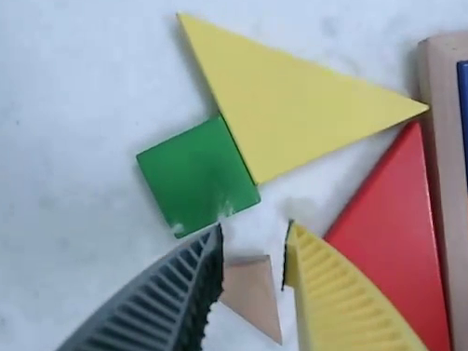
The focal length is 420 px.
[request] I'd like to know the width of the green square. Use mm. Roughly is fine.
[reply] 36
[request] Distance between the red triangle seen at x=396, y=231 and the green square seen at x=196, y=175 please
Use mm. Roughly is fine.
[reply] 77
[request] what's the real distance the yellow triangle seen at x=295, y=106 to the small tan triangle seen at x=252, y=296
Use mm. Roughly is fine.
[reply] 76
